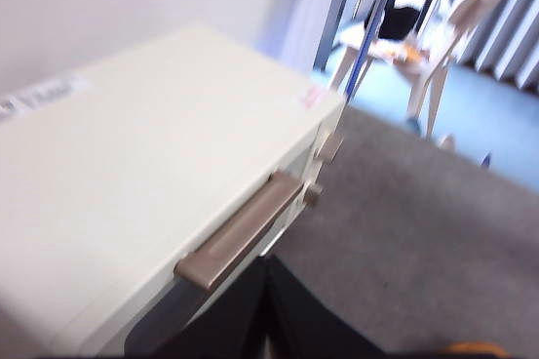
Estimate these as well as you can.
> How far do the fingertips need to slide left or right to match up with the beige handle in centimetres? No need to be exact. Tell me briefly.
2cm left or so.
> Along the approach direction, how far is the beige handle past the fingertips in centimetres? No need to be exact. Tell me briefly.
17cm in the pointing direction.
